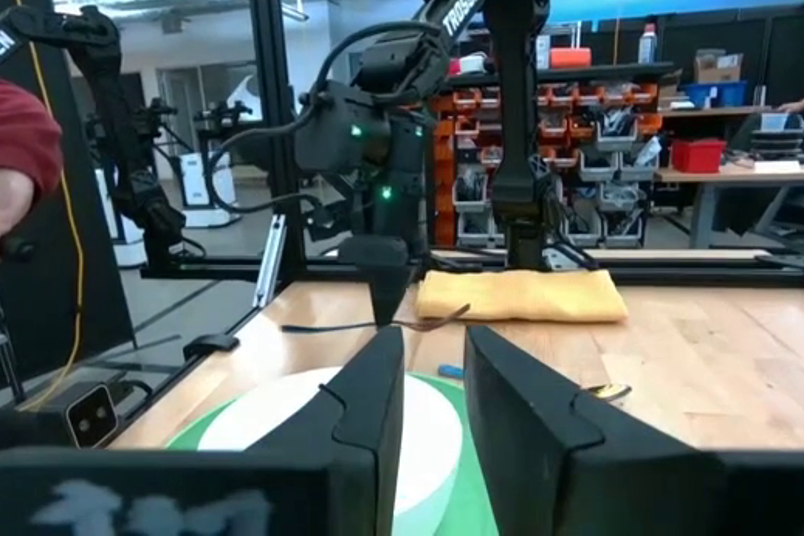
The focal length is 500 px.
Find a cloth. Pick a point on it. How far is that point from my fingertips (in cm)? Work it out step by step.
Where the fingertips would meet: pixel (432, 345), depth ≈ 10.9 cm
Cloth: pixel (572, 296), depth ≈ 61.1 cm
Forward = object depth - fingertip depth = 61.1 - 10.9 = 50.2 cm
Right of the fingertips ≈ 22.0 cm
Down from the fingertips ≈ 2.6 cm
Distance = √(forward² + right² + down²) = √(50.2² + 22.0² + 2.6²) = 54.9 cm
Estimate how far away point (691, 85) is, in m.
3.65
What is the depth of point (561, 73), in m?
2.09
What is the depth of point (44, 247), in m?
2.14
